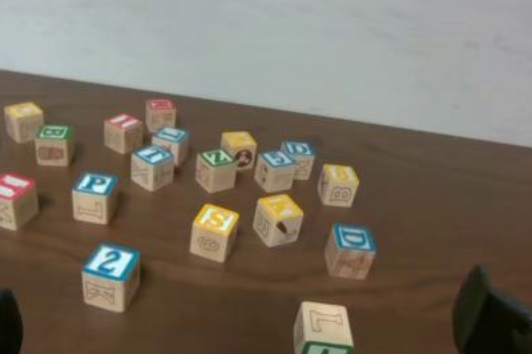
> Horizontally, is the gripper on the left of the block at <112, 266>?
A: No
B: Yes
A
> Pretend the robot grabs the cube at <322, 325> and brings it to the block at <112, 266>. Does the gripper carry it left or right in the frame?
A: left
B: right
A
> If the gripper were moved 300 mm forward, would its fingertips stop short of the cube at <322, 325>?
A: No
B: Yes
A
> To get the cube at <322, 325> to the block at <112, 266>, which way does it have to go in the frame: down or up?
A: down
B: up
B
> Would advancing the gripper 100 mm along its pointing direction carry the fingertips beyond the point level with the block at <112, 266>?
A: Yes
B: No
B
